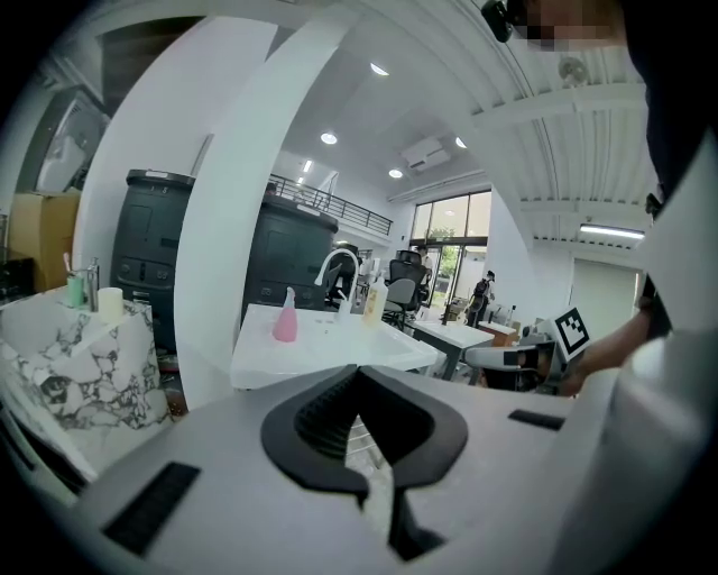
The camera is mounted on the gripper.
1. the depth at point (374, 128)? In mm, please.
The camera is 3837 millimetres from point (374, 128).
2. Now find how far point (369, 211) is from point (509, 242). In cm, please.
Roughly 505.3 centimetres in a straight line.
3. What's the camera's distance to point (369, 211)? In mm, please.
6596 millimetres from the camera.
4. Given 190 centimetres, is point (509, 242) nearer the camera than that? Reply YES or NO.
NO
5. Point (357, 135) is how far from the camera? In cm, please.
Looks like 417.1 centimetres.
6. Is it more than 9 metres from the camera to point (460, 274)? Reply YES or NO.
NO
